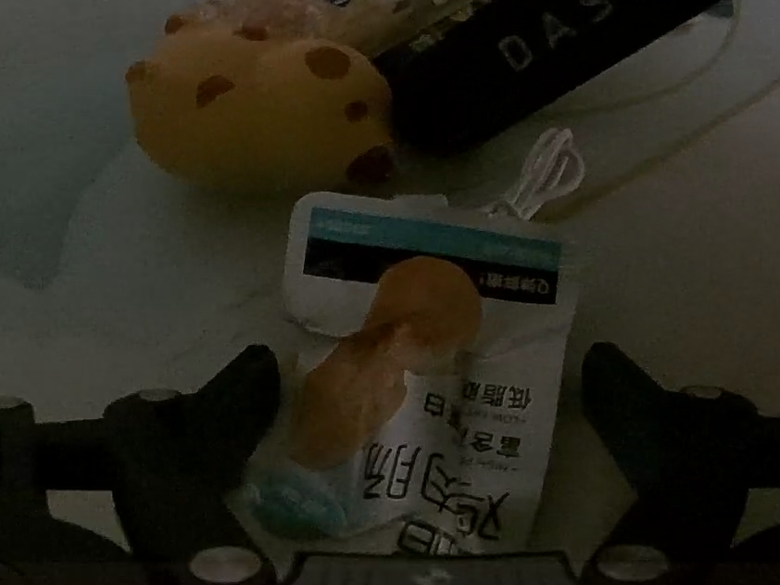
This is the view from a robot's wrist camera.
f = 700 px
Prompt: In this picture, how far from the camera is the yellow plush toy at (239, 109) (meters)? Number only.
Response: 0.168

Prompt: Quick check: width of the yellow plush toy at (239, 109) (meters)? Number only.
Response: 0.041

